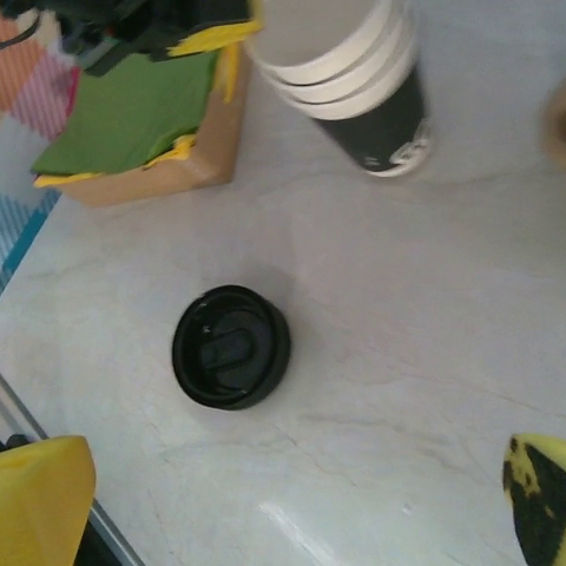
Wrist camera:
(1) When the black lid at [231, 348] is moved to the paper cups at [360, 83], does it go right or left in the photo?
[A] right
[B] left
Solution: [A]
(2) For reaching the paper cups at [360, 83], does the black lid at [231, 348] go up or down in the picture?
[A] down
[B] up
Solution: [B]
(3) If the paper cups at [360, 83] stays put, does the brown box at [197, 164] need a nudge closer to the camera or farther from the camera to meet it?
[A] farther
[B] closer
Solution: [B]
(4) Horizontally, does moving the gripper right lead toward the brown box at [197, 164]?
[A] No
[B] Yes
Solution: [A]
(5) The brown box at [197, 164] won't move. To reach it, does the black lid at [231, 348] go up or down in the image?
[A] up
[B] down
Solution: [A]
